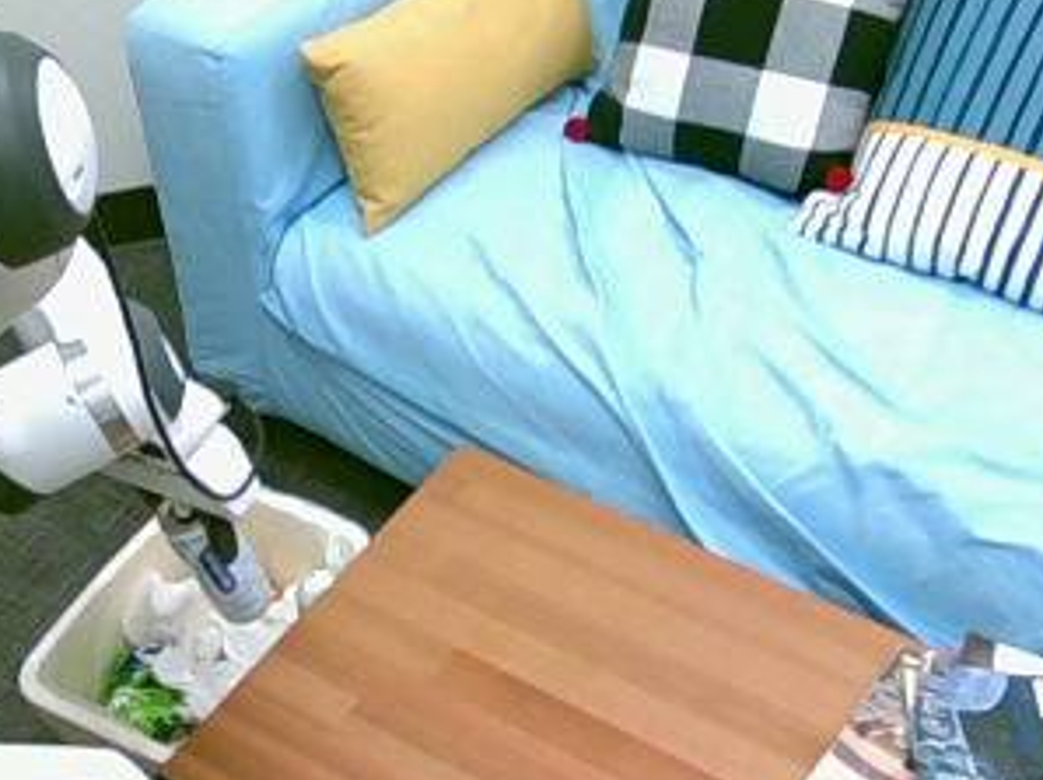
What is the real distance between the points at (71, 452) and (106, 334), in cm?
8.7
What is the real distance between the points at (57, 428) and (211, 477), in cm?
17.0
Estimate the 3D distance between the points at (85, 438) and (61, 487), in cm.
4.4
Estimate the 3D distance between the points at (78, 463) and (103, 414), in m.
0.040
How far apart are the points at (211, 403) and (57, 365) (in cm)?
15.8
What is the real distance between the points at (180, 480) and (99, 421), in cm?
17.6
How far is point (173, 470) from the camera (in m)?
1.140
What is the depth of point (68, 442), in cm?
97.1
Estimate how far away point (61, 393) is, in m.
0.965
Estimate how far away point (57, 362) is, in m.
0.972
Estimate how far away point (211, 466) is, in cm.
110.8
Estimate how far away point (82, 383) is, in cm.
96.8
